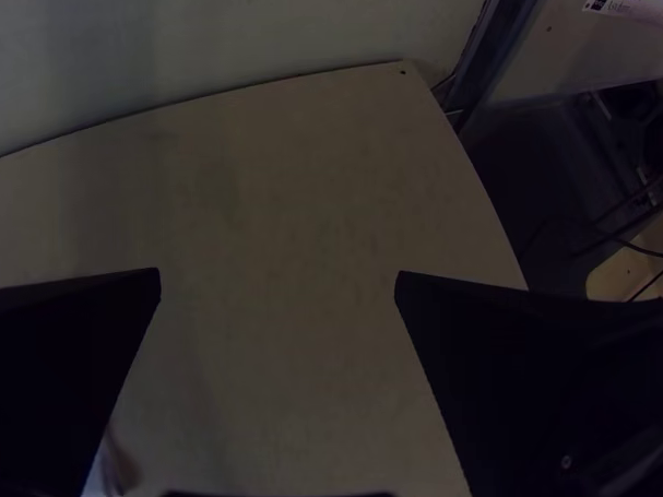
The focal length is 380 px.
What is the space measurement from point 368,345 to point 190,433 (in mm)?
166

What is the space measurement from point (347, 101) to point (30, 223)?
0.371 metres

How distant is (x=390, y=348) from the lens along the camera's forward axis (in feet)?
1.033

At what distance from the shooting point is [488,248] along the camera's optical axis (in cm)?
35.6

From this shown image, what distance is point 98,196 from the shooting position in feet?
1.041

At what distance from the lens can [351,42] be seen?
15.01 inches

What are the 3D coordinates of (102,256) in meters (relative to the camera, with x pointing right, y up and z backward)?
(-0.209, -0.014, -0.301)

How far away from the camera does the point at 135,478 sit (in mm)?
247

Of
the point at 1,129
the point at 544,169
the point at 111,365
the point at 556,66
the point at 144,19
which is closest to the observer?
the point at 111,365

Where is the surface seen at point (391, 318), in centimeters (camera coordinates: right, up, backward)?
(5.3, -6.2, -32.3)

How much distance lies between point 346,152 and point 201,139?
148 mm

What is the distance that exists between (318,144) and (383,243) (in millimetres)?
118

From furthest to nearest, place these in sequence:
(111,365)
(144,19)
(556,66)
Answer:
(556,66) → (144,19) → (111,365)

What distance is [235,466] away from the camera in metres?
0.267

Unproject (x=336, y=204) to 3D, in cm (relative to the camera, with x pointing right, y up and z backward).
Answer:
(0.5, 4.1, -34.9)

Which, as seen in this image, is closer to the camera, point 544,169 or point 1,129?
point 1,129

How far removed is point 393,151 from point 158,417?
33.6 centimetres

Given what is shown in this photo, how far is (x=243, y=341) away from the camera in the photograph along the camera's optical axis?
301mm

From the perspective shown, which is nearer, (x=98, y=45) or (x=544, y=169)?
(x=98, y=45)

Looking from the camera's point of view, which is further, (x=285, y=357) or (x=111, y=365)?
(x=285, y=357)

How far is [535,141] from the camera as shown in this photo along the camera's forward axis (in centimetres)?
155.1

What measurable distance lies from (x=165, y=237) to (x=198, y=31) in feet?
0.663

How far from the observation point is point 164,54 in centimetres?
30.8
